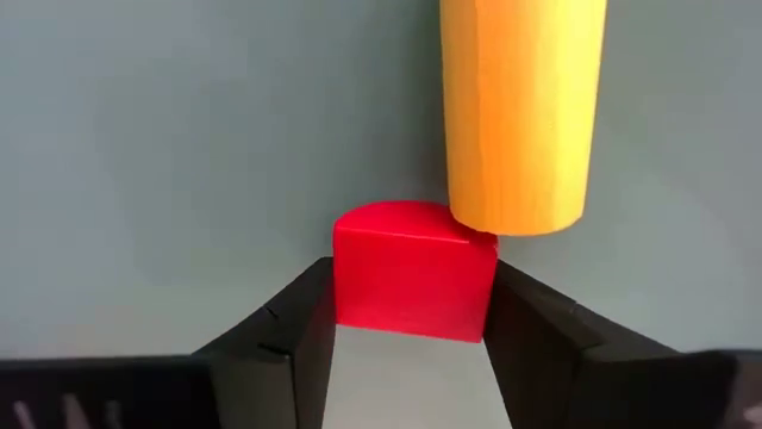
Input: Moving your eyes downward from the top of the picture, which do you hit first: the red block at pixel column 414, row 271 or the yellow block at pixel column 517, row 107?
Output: The yellow block.
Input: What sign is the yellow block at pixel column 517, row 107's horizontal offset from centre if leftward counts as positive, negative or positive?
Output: Negative.
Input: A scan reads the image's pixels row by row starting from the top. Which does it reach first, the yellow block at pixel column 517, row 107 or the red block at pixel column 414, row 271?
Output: The yellow block.
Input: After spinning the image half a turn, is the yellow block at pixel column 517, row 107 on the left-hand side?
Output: Yes.
